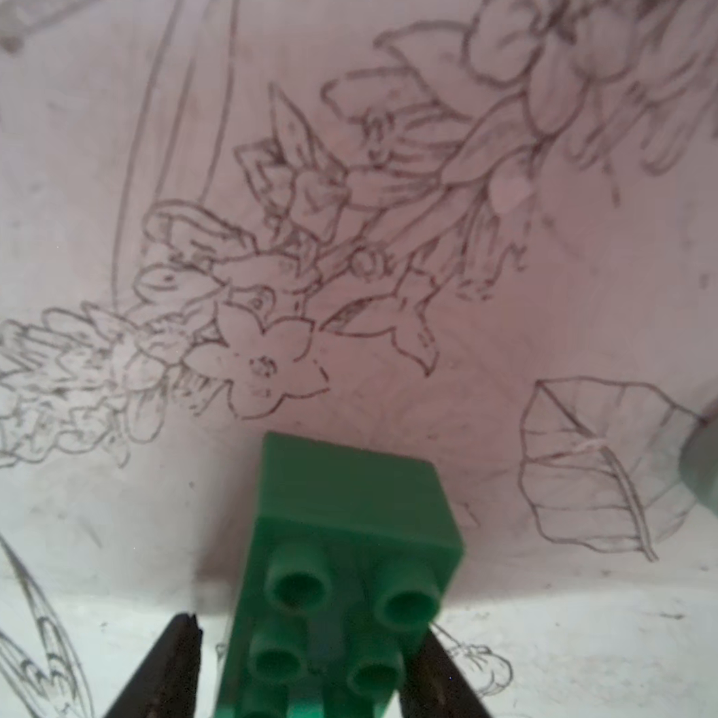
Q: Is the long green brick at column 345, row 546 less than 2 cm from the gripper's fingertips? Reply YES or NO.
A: NO
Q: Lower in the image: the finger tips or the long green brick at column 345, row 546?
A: the finger tips
